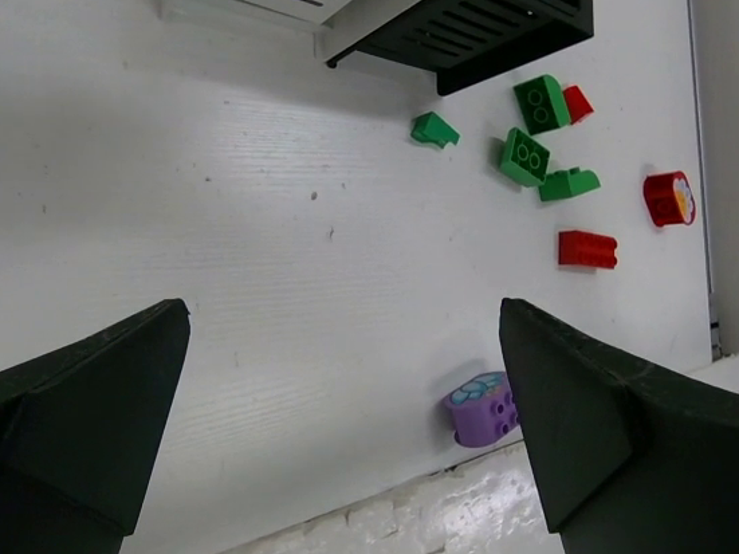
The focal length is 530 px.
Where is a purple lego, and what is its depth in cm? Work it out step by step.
Position in the image: (483, 409)
Opposite edges: (471, 379), (493, 441)
Apparent span = √((493 - 471)² + (441 - 379)²) = 66 px
Actual span ≈ 4.9 cm
Distance from the camera = focal length × actual span / apparent span = 530 × 4.9 / 66 = 39.3 cm
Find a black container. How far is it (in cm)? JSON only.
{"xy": [519, 3], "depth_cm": 27.2}
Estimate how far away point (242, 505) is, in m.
0.308
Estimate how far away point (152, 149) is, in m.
0.288
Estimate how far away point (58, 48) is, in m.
0.263
